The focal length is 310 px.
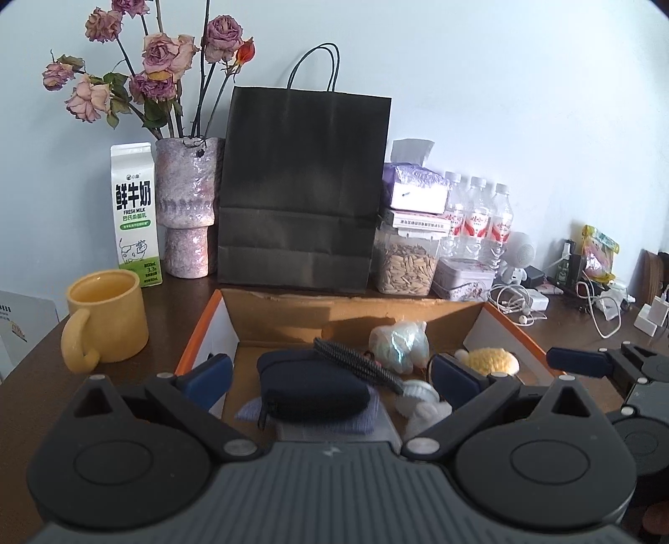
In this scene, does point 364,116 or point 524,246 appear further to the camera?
point 524,246

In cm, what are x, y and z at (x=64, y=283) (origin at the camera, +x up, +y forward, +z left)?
(-0.9, 59.1, 70.1)

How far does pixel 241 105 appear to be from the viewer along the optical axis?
41.7cm

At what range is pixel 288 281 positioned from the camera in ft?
1.692

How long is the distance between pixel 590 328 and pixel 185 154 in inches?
32.13

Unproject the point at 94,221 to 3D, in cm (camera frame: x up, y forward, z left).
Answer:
(13.1, 55.0, 54.0)

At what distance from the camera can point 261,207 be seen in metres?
0.477

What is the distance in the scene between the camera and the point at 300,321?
0.345 metres

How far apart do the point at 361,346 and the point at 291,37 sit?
0.555 meters

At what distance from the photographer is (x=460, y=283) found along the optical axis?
1.702 ft

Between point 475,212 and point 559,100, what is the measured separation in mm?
414

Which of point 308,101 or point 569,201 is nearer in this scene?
point 308,101

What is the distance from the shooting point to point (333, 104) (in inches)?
16.95

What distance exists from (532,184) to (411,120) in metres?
0.331

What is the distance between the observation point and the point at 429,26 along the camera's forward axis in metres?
0.457

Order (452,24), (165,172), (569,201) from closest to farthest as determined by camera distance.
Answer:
(165,172) < (452,24) < (569,201)

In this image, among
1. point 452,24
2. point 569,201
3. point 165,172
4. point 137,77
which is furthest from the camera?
point 569,201

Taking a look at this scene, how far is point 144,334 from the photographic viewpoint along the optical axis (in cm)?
31.3

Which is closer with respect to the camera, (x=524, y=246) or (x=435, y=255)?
(x=435, y=255)

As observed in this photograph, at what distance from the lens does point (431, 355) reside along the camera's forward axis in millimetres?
370

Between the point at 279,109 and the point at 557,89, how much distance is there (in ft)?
2.220

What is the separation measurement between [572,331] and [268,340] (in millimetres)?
543

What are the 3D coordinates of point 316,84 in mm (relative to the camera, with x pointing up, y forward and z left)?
(358, 493, 30)
